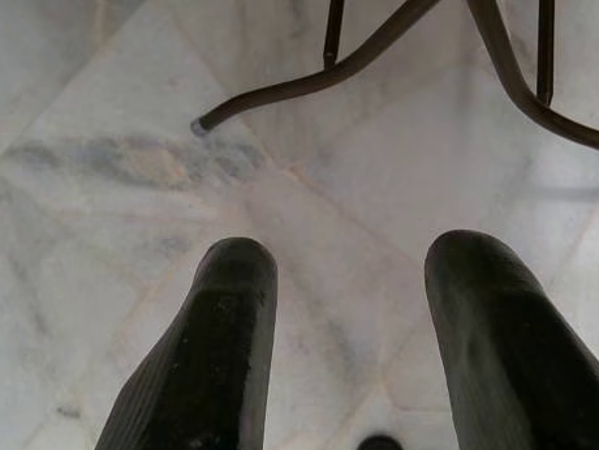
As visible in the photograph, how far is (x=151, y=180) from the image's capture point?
0.77 meters

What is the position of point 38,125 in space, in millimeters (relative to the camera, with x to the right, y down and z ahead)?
(-398, -151, 824)

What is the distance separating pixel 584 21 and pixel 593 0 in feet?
0.14

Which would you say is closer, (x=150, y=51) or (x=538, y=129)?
(x=538, y=129)

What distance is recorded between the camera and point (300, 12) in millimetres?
822

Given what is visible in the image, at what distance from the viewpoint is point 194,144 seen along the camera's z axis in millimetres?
777

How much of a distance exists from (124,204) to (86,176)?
7.6 centimetres

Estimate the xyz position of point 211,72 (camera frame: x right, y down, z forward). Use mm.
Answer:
(-132, -229, 808)

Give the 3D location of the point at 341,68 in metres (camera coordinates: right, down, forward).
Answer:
(0.047, -0.173, 0.591)

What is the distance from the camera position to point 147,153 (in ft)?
2.57

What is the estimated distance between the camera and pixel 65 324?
2.396 feet

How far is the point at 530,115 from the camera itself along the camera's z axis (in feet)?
1.88

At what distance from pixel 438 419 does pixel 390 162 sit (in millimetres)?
344

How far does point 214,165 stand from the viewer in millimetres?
765

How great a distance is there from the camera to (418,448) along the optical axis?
64.4cm

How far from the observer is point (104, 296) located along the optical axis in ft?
2.41

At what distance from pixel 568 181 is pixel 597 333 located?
20.2 centimetres

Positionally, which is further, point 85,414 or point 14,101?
point 14,101

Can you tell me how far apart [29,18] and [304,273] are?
62.6 cm

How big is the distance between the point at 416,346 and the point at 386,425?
0.348 ft
